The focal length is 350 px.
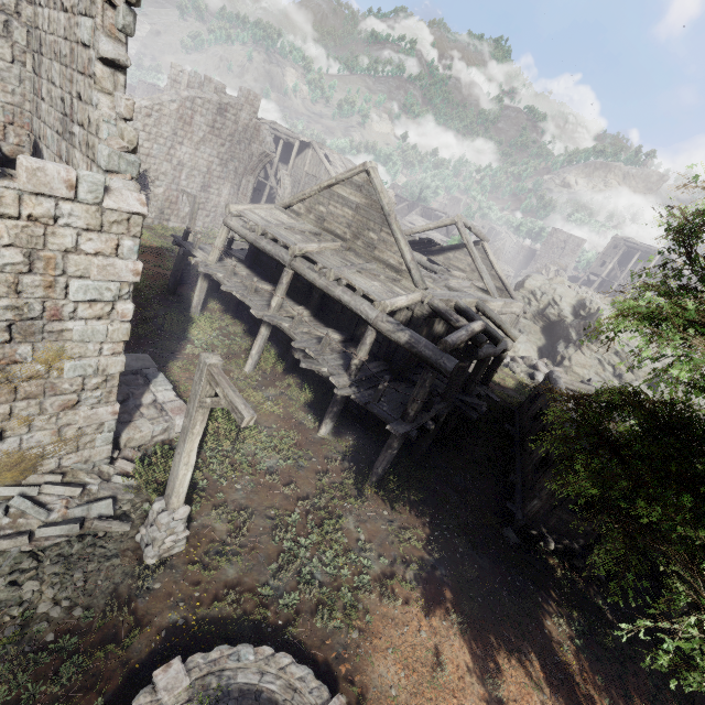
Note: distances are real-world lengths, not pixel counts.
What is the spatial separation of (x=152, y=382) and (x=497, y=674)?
11565mm

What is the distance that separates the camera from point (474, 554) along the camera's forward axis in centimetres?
1027

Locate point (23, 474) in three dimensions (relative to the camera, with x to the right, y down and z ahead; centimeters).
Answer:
(-668, 247, 716)

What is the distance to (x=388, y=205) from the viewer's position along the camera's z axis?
1309 centimetres

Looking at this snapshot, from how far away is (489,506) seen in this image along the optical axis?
12.4 meters

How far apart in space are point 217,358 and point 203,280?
1161 centimetres

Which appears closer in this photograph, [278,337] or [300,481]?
[300,481]

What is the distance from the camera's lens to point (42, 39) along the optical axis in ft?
24.0

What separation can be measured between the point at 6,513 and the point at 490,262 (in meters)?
25.6

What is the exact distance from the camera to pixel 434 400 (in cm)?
1127

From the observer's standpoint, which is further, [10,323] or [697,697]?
[697,697]

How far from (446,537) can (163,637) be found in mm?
7374

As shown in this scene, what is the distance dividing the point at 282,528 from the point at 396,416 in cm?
436

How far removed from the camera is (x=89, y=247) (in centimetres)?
584

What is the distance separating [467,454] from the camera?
14734 mm

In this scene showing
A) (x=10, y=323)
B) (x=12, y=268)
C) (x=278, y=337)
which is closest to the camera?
(x=12, y=268)

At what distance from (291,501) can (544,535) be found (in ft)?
27.0

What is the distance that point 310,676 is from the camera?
6137 mm

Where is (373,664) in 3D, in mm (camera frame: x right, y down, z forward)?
(425, 6181, 6977)

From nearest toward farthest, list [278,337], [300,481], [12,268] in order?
1. [12,268]
2. [300,481]
3. [278,337]

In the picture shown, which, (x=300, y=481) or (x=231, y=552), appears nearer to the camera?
(x=231, y=552)

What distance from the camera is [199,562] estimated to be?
24.8 ft

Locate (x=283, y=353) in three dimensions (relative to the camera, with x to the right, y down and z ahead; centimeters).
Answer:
(-320, 3, 1636)
